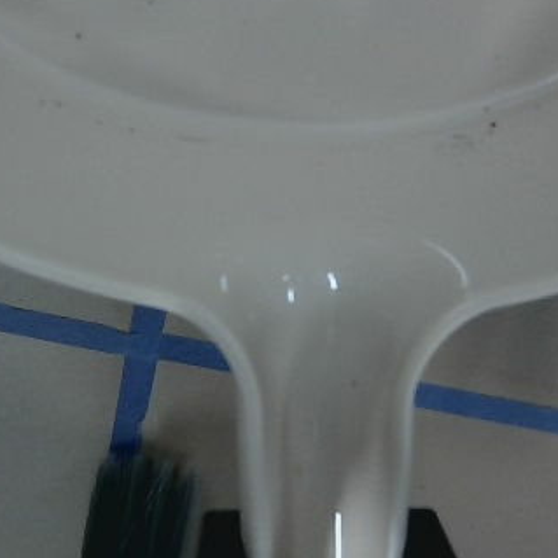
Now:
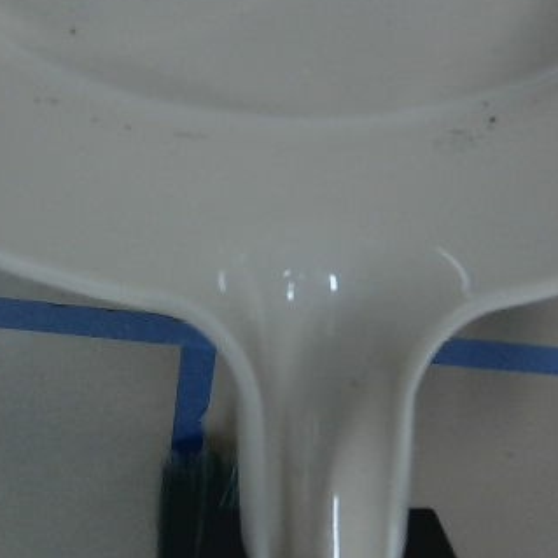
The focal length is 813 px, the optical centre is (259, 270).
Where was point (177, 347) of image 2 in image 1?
[121, 356]
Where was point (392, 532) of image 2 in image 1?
moved
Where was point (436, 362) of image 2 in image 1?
hidden
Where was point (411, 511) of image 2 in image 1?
on the gripper
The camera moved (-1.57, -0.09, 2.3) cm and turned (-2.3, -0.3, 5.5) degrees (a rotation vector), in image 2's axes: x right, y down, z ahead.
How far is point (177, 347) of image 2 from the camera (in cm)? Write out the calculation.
In image 1: (121, 356)
Lens distortion: small
Corrected for the turn = (121, 356) rotated by (2.3, 0.3, -5.5) degrees = (133, 336)
Parallax in x = 133 - 177 = -44 px
Pixels from centre = 133 - 259 = -126 px
Depth = (focal length × move right - pixels from centre × move ahead) / parallax = (813 × (-1.57) - (-126) × 2.3) / (-44) = (-1276.41 - (-289.8)) / (-44) = -986.61 / (-44) = 22.4 cm
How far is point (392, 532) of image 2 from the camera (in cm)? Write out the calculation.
In image 1: it moved, so can't triangulate
Estimated depth ≈ 14.9 cm
